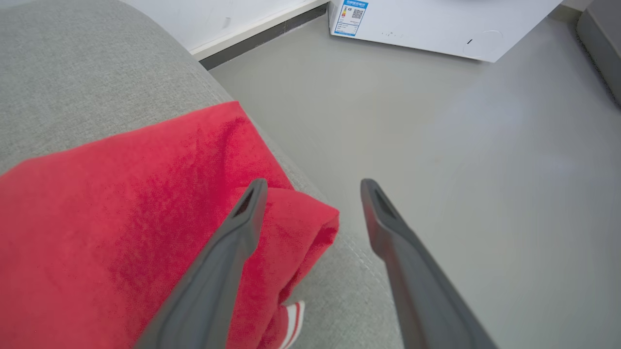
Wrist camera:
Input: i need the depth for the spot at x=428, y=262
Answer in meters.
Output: About 0.067 meters from the camera.
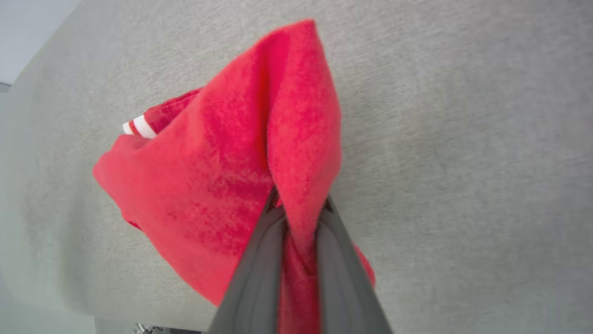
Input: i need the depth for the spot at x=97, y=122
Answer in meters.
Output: About 0.264 meters from the camera.
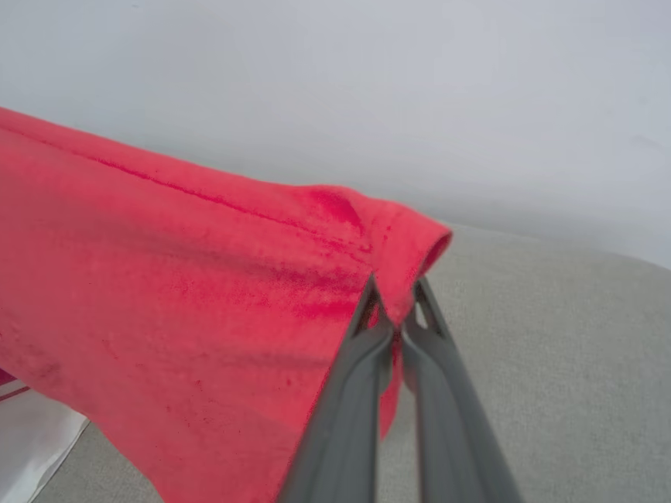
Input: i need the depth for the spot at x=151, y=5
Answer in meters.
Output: About 0.487 meters from the camera.
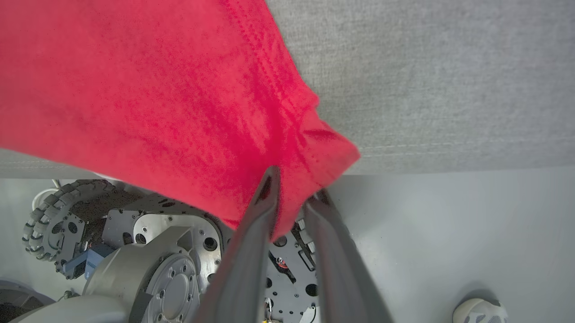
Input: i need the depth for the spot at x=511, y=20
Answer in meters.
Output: About 0.092 meters from the camera.
